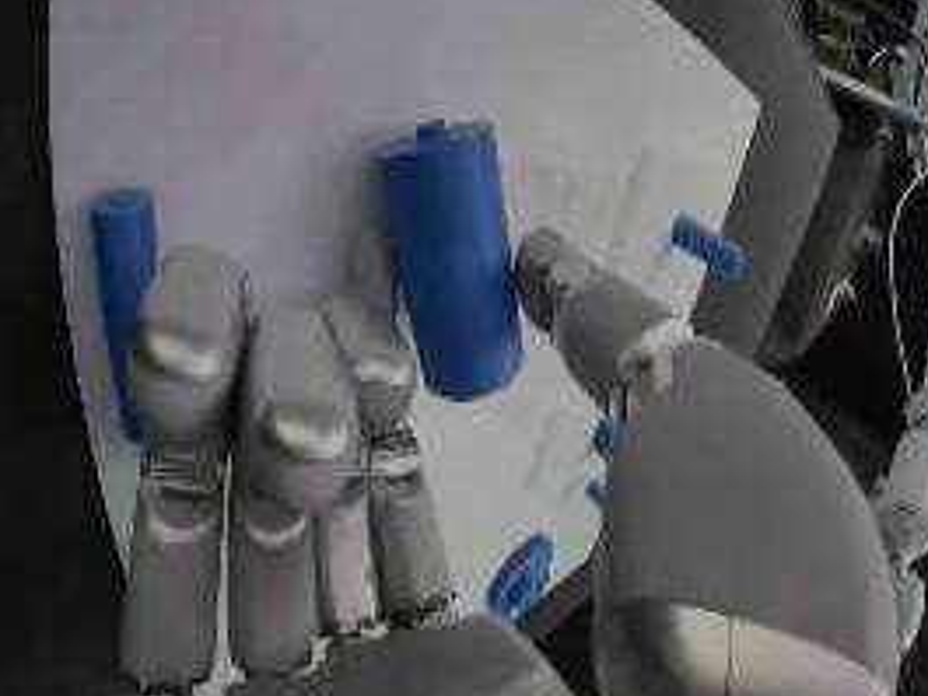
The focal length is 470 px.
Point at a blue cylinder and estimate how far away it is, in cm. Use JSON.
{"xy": [456, 250], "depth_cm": 12.3}
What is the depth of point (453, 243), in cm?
12.2
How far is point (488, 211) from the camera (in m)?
0.12
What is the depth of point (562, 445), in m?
0.29
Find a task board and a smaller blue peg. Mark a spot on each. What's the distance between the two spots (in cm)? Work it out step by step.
Task board: pixel (264, 5), depth: about 9.3 cm
Smaller blue peg: pixel (124, 264), depth: about 8.2 cm
Gap in the image plane: about 5.6 cm
Depth gap = 9.3 - 8.2 = 1.1 cm
Distance = sqrt(gap in the image plane^2 + depth gap^2) = sqrt(5.6^2 + 1.1^2) = 5.7 cm
